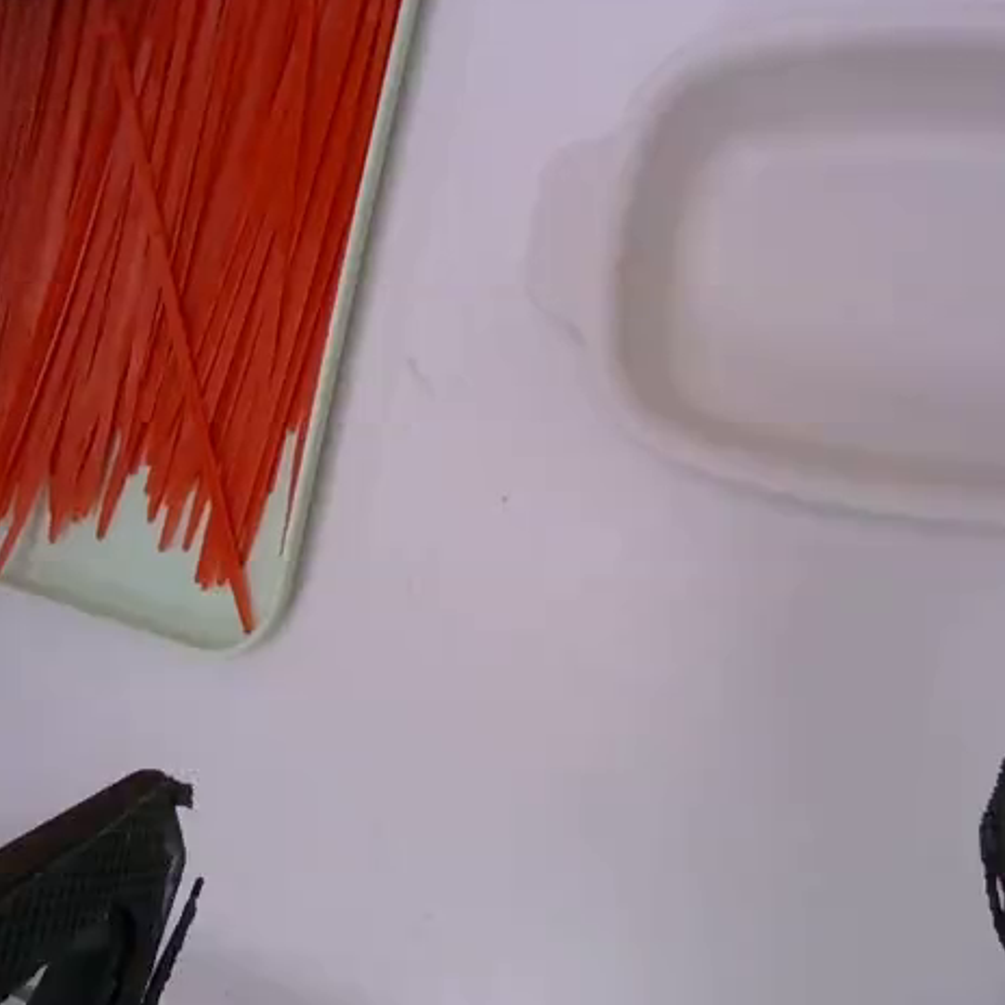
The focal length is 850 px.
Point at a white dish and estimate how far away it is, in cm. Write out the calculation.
Pixel: (943, 276)
Opposite edges: (902, 514), (908, 33)
Apparent span = sqrt((908 - 902)^2 + (514 - 33)^2) = 481 px
Physical span: about 14.6 cm
Depth = focal length * physical span / apparent span = 850 * 14.6 / 481 = 25.8 cm
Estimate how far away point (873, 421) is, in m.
0.28
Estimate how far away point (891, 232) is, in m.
0.28
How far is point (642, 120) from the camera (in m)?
0.27
